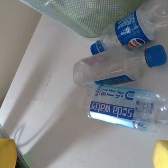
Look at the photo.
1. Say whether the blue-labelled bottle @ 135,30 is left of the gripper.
No
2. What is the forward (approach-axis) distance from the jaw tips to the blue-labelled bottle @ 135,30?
Around 22.5 centimetres forward.
